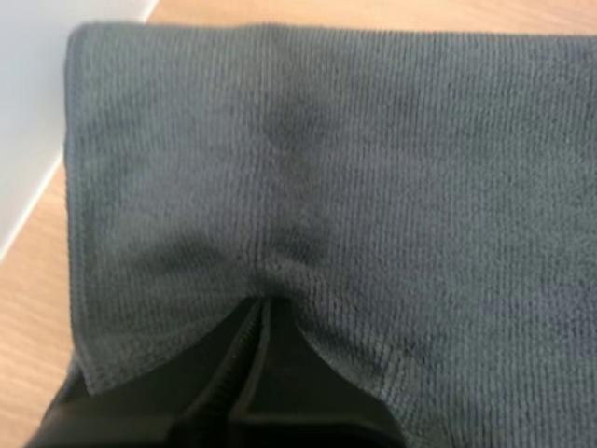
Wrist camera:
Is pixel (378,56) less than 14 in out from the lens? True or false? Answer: True
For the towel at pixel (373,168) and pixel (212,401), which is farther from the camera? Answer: The towel at pixel (373,168)
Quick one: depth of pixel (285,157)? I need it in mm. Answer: 164 mm
